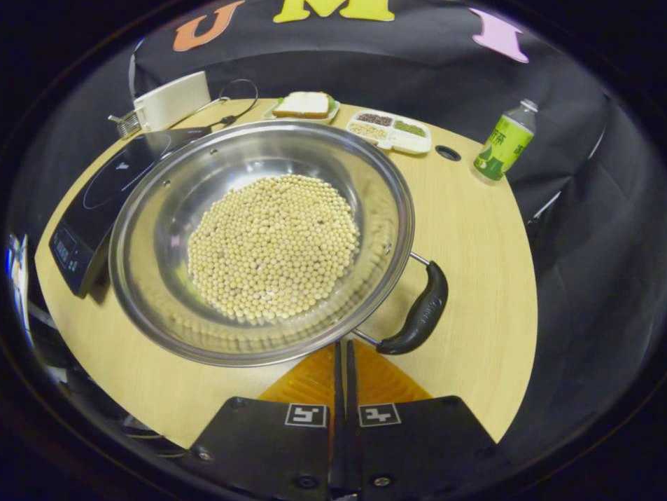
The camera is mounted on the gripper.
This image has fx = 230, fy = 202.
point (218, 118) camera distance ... 42.3 centimeters.
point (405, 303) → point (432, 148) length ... 35.8 centimeters.
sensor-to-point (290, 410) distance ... 6.2 centimeters.
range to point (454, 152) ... 37.9 centimeters.
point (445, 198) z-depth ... 29.6 centimeters.
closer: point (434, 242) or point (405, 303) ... Point (405, 303).
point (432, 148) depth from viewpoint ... 37.7 centimeters.
